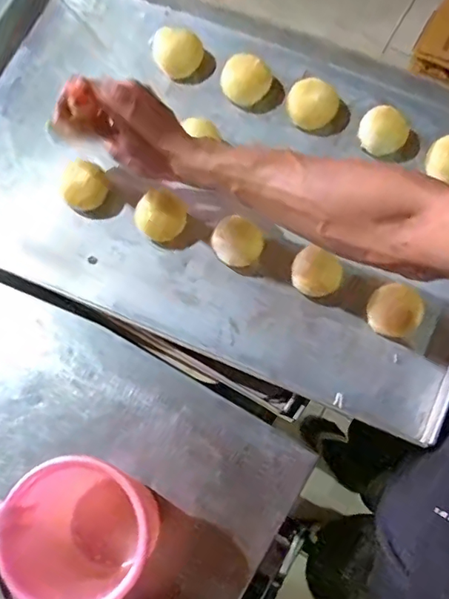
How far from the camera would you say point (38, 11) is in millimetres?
797

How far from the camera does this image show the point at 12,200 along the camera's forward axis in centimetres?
68.9

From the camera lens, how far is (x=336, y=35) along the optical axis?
236.2 cm

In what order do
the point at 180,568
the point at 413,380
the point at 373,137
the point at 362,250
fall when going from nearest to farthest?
the point at 362,250 < the point at 180,568 < the point at 413,380 < the point at 373,137

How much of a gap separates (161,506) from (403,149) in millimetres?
544

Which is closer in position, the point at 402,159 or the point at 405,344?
the point at 405,344

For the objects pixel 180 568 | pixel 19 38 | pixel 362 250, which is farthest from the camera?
pixel 19 38

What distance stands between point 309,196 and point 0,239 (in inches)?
16.16

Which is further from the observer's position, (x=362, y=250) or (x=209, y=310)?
(x=209, y=310)

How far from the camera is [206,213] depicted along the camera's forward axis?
66.9cm

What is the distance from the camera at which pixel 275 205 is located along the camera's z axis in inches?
18.62

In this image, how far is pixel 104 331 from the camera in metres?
0.633

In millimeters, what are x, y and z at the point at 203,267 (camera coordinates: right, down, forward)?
(-25, -35, 643)

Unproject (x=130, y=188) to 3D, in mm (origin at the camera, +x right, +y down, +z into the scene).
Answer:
(-117, -133, 665)

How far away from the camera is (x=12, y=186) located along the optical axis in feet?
2.283

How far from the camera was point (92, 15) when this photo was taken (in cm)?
77.8

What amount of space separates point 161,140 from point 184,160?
2.9cm

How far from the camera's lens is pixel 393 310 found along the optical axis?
1.890ft

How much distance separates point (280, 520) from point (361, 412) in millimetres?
156

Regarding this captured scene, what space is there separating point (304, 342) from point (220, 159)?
229mm

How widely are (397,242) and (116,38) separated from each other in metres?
0.546

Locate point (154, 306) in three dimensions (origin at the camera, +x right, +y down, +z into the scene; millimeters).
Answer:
(-84, 12, 613)

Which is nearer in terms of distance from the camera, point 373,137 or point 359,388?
point 359,388
